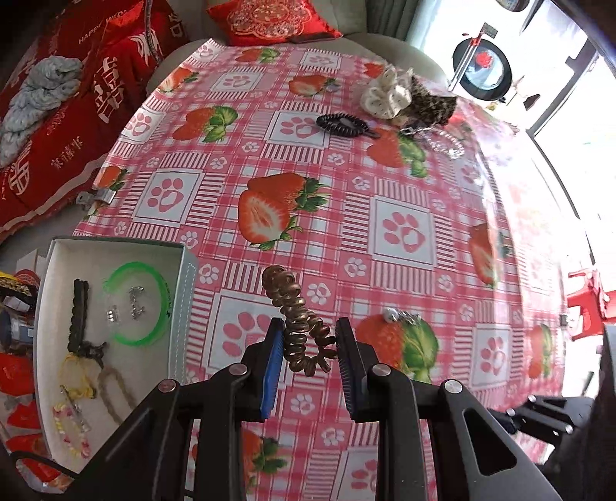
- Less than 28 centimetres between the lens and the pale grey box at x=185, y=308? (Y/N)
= Y
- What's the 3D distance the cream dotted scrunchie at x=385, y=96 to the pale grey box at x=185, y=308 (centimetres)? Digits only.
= 35.1
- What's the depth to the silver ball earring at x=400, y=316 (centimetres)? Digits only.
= 19.4
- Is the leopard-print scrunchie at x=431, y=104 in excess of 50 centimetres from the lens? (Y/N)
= N
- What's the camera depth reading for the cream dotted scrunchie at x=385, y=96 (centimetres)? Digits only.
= 26.1
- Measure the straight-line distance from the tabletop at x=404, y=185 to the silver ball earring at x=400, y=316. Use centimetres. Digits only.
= 14.7
